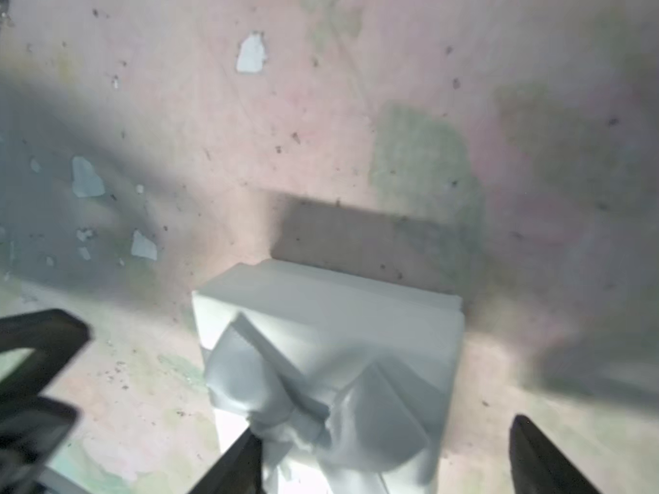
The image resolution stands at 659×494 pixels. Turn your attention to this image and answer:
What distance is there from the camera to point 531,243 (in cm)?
8.4

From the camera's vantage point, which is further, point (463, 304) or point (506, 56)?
point (463, 304)

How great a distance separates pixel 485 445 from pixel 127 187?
17.1 centimetres

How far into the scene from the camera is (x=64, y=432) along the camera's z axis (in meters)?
0.11

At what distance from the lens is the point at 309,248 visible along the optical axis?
120 mm

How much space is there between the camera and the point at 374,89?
0.301 feet

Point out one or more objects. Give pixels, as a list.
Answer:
- big grey bow [368, 425]

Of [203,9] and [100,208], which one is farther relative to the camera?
[100,208]

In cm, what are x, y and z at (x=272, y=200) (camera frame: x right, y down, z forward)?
(-1.9, -1.5, 12.0)

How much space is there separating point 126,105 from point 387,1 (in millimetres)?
105

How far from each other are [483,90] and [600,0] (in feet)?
0.09

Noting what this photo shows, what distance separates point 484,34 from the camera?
0.07 m

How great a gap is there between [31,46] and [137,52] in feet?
0.18

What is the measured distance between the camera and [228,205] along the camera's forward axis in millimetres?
130

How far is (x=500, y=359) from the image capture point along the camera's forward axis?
0.10 meters

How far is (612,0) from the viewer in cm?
6.2

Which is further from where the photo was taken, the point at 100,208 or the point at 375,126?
the point at 100,208

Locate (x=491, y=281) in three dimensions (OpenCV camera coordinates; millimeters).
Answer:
(49, 10, 93)
